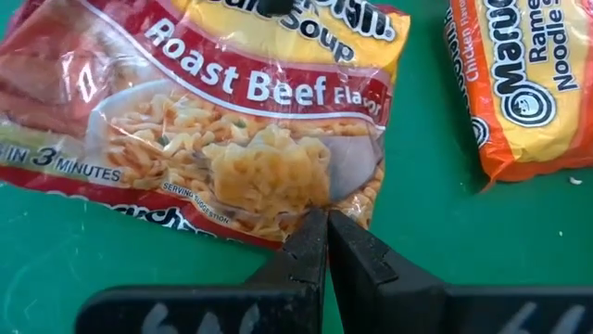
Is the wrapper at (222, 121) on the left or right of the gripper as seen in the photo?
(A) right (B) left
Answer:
(B) left
